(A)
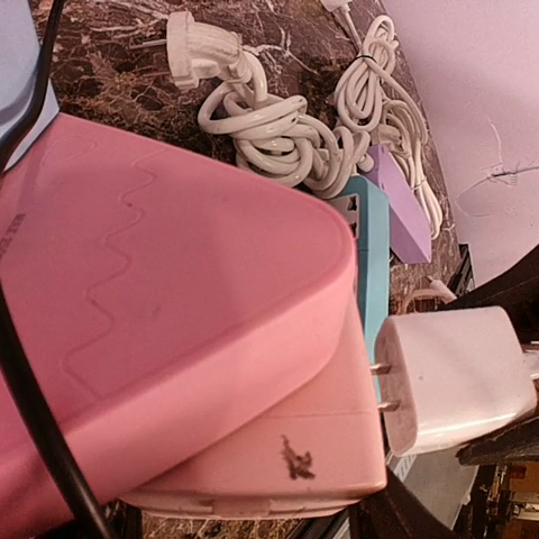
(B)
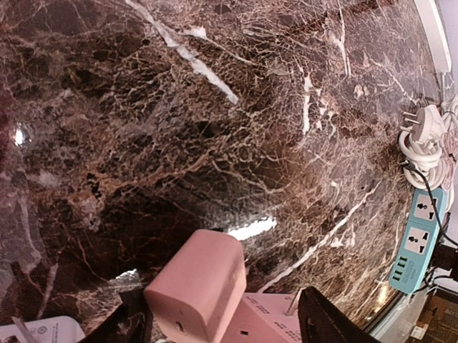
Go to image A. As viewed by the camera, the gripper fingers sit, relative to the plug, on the left.
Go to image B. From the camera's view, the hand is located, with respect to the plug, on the left.
